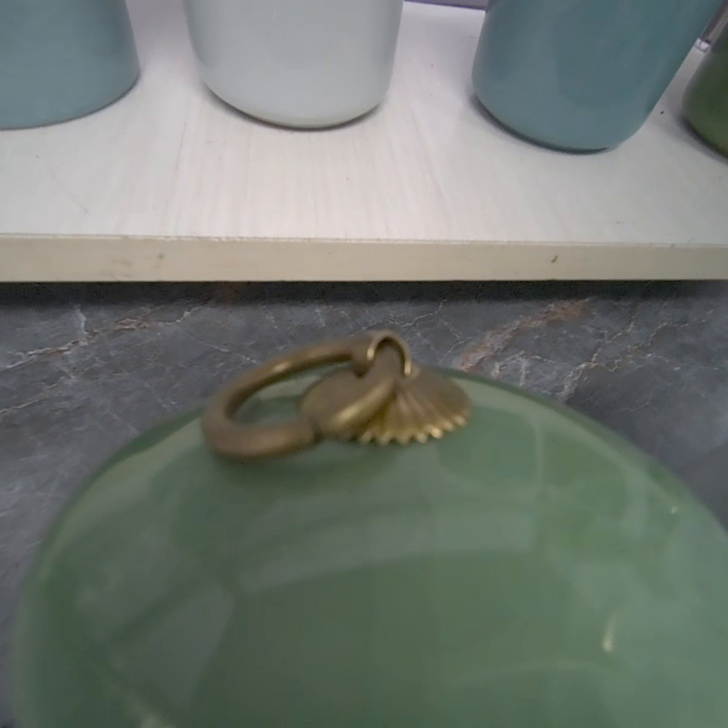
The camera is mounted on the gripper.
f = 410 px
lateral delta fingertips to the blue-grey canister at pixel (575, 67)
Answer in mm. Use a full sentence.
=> Taken left-right from the claw, the blue-grey canister at pixel (575, 67) is located 71 mm to the right.
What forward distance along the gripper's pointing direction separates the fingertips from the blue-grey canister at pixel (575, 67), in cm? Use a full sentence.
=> To be level with the blue-grey canister at pixel (575, 67), the gripper must still advance 10.4 cm.
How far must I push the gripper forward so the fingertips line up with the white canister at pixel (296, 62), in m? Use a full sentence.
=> Looking down the gripper's axis, the fingertips are behind the white canister at pixel (296, 62) by 0.092 m.
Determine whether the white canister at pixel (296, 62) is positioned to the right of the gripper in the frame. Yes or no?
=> no
